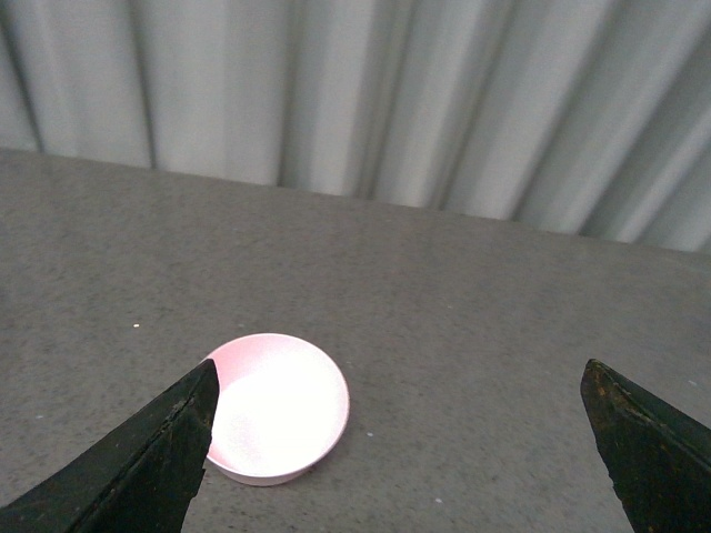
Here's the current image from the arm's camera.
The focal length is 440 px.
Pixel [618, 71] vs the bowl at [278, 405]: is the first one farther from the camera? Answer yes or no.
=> Yes.
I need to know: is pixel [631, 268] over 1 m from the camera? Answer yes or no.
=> No.
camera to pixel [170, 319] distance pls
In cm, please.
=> 43.0 cm.
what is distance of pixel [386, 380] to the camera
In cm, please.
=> 42.5 cm.
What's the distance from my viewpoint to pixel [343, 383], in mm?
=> 355 mm.
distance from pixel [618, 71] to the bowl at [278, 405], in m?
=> 0.601 m.
